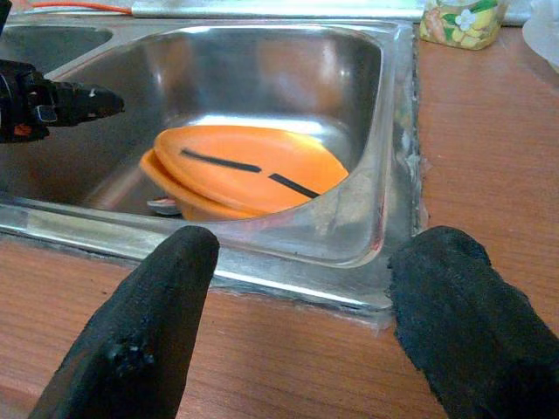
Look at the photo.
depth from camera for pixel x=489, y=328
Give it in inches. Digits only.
2.5
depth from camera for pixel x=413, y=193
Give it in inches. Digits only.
7.7
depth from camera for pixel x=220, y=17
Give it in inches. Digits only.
20.9
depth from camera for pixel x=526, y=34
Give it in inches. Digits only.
13.4
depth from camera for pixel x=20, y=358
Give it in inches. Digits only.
5.5
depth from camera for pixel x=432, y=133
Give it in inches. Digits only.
9.9
